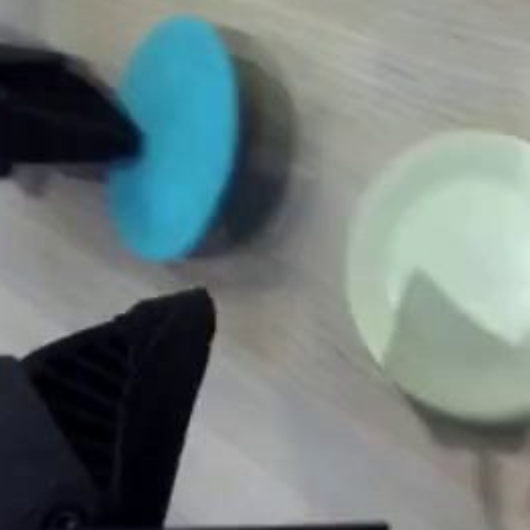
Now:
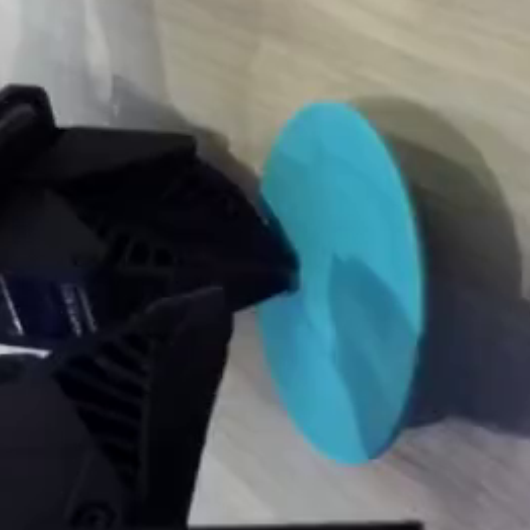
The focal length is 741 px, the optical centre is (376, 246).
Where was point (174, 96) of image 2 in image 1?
[50, 33]
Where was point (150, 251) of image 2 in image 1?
[36, 106]
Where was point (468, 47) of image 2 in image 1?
out of view
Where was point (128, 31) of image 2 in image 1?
out of view
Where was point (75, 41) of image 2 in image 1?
out of view
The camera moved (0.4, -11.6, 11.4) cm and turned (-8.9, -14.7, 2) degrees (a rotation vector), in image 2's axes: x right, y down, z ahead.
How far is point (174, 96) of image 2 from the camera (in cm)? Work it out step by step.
Match in image 1: (50, 33)
Lens distortion: small
With the camera's turn undone = (50, 33) rotated by (8.9, 14.7, -2) degrees = (238, -68)
Disparity in y = -68 - 96 = -164 px
Pixels from centre = -68 - 246 = -314 px
Depth = (focal length · move down - pixels from centre · move ahead) / disparity = (741 · (-11.6) - (-314) · 11.4) / (-164) = (-8595.6 - (-3579.6)) / (-164) = -5016 / (-164) = 30.6 cm
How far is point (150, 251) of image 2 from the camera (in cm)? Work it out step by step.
Match in image 1: (36, 106)
Lens distortion: small
With the camera's turn undone = (36, 106) rotated by (8.9, 14.7, -2) degrees = (231, 7)
Disparity in y = 7 - 251 = -244 px
Pixels from centre = 7 - 246 = -239 px
Depth = (focal length · move down - pixels from centre · move ahead) / disparity = (741 · (-11.6) - (-239) · 11.4) / (-244) = (-8595.6 - (-2724.6)) / (-244) = -5871 / (-244) = 24.1 cm
